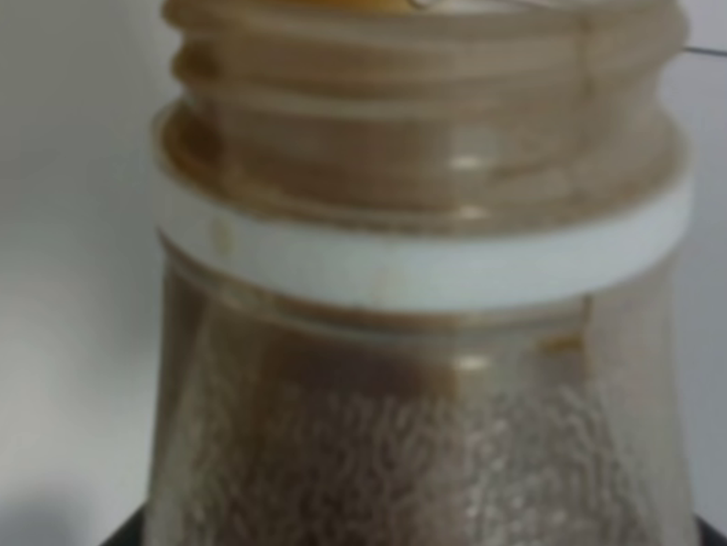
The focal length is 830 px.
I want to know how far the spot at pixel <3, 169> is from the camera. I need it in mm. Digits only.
200
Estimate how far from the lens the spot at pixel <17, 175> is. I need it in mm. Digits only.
203
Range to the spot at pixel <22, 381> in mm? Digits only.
221
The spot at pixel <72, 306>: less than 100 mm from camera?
No.
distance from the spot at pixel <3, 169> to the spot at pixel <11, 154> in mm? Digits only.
4
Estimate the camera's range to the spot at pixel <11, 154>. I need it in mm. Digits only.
200
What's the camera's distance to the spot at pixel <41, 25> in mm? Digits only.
199
